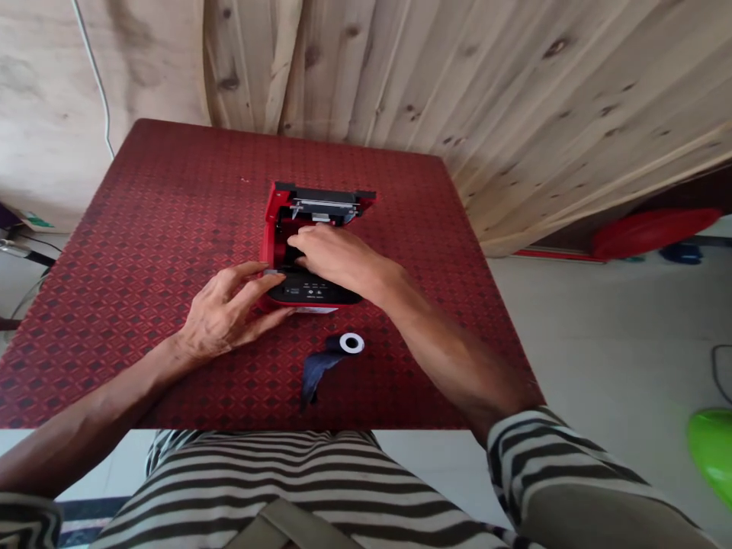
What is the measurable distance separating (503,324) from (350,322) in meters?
0.271

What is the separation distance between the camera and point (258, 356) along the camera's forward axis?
0.303 m

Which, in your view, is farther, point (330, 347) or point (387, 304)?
point (330, 347)

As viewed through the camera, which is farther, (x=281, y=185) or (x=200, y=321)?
(x=281, y=185)

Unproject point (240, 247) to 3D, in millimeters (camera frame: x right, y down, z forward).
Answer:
(-195, -58, 359)

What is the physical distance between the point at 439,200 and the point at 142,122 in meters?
0.652

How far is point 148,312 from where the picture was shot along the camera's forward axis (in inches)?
9.99

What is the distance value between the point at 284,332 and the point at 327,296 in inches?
4.46

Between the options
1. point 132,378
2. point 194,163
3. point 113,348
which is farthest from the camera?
point 194,163

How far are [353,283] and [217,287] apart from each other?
0.446ft

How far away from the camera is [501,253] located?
165.9 centimetres

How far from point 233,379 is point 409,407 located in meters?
0.238

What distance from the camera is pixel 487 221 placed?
1293mm

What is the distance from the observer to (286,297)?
0.848ft

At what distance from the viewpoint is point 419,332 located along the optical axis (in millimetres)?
267

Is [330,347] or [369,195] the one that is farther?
[330,347]

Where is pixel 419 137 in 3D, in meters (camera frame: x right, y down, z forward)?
(0.138, -0.504, 0.774)

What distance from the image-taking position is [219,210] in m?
0.369

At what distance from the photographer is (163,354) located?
0.676 feet

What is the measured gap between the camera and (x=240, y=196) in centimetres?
40.4

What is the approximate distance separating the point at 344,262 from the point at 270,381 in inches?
8.87

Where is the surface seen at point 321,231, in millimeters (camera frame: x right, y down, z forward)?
(-46, -63, 271)

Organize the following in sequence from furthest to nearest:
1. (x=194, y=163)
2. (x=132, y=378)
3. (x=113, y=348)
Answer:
(x=194, y=163) → (x=113, y=348) → (x=132, y=378)
